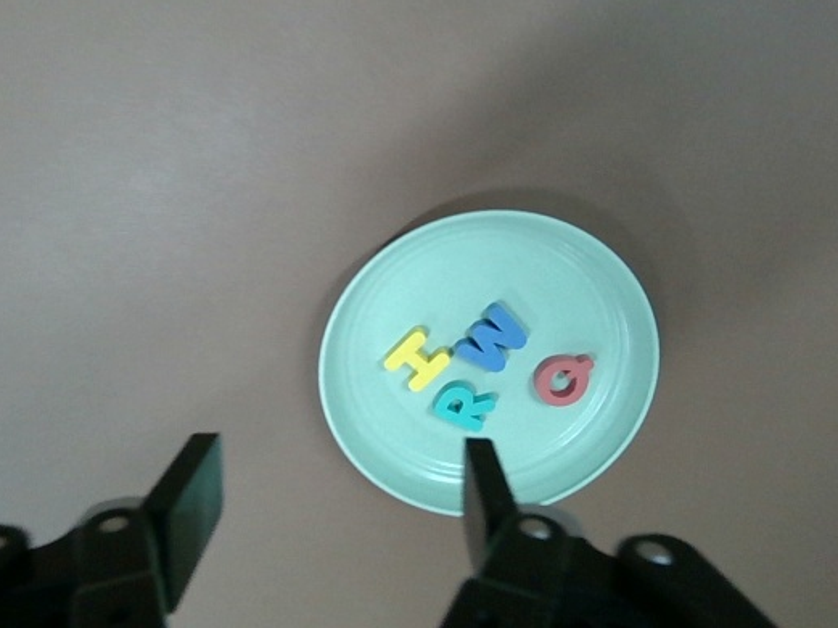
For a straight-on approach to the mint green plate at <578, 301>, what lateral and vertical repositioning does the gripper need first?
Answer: Needs 12.9 cm right and 1.1 cm up to point at the mint green plate at <578, 301>.
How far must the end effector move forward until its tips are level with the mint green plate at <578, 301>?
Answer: 21.4 cm along the approach axis.
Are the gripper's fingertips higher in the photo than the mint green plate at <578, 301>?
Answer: No.
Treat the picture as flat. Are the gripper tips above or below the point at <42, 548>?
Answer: The gripper tips appear above the point at <42, 548> in the picture.
